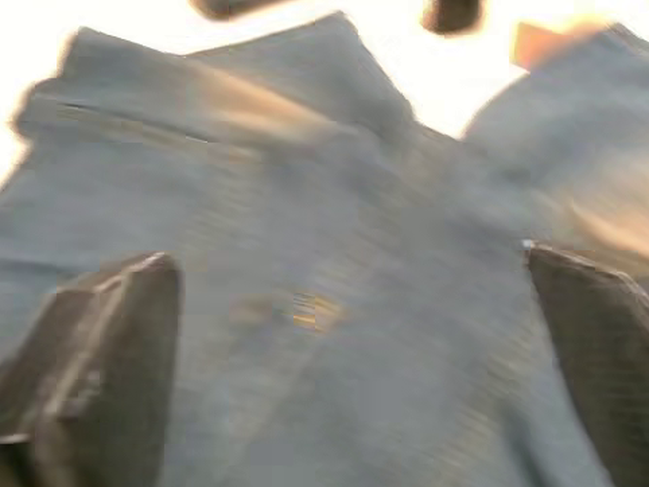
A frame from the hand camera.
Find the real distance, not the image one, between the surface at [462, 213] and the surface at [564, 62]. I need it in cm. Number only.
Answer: 14.6
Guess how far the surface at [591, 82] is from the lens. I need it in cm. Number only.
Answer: 31.6
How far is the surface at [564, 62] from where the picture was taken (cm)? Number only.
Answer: 32.8
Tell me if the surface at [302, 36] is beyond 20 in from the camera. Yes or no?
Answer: no
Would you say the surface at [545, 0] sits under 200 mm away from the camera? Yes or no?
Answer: no
